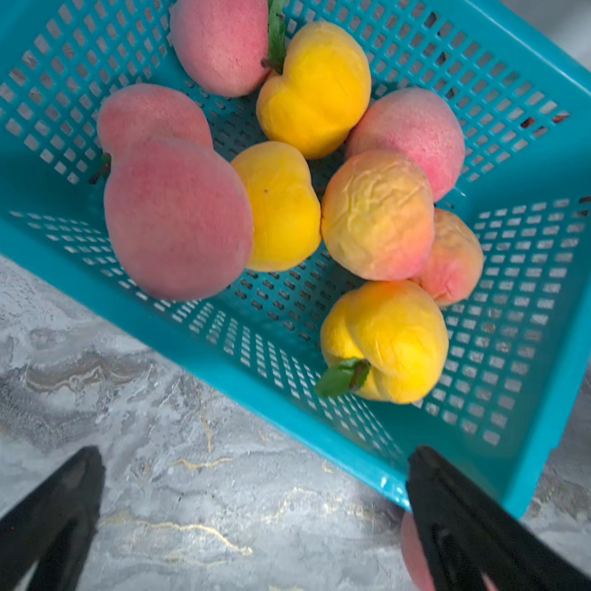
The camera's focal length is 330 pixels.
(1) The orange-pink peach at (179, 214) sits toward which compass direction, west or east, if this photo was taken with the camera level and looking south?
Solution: east
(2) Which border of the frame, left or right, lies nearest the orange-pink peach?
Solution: left
